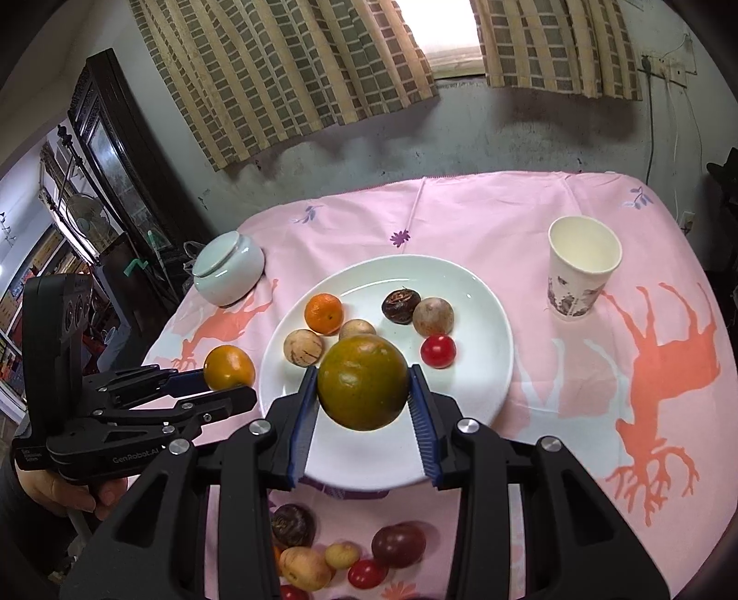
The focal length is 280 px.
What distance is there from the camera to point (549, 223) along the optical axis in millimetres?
306

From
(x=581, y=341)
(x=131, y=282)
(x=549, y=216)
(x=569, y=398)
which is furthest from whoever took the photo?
(x=131, y=282)

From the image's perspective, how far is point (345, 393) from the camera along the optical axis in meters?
0.10

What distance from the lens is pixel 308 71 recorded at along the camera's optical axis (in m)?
0.62

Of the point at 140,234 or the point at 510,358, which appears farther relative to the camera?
the point at 140,234

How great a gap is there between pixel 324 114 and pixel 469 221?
0.64 meters

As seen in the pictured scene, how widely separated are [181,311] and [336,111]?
2.107ft

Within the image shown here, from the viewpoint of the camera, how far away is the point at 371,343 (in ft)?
0.36

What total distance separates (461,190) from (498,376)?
1.046 feet

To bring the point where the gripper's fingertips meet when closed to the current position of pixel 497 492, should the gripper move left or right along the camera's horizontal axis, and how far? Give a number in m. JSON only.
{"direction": "right", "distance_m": 0.029}

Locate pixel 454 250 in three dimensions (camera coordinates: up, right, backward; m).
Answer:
(0.065, 0.112, -0.343)

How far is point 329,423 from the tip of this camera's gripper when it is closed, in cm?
15.6

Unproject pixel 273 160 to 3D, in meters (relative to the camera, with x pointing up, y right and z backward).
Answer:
(0.568, -0.370, -1.000)

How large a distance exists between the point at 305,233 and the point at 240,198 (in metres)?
0.94

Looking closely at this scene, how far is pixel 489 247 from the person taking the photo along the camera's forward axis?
324 mm

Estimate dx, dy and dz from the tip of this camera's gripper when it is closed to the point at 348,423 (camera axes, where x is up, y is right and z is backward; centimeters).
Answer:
(-1.1, -0.8, 2.5)

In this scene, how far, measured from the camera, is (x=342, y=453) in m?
0.23

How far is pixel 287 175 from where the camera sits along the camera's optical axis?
1.04 m

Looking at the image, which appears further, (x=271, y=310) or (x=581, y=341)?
(x=271, y=310)

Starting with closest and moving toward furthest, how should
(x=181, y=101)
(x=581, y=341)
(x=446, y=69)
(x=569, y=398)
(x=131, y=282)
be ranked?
(x=569, y=398) → (x=581, y=341) → (x=446, y=69) → (x=181, y=101) → (x=131, y=282)

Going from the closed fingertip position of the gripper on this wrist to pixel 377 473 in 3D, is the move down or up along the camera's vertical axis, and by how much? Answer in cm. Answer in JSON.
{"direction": "down", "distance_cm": 10.3}

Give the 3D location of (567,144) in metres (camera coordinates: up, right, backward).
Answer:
(0.502, 0.643, -0.627)

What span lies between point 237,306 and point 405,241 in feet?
0.97

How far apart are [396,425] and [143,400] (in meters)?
0.21

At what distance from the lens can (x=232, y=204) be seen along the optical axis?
1.23 m

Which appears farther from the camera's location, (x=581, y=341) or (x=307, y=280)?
(x=307, y=280)

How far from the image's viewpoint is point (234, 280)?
432 mm
